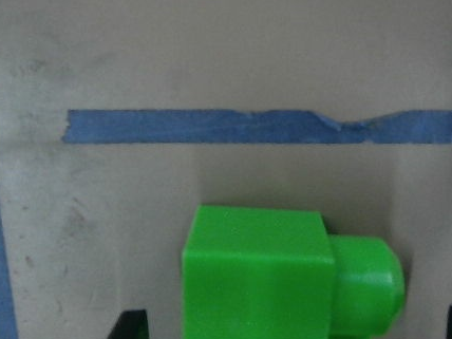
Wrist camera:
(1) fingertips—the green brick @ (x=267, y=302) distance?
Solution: 4.3 cm
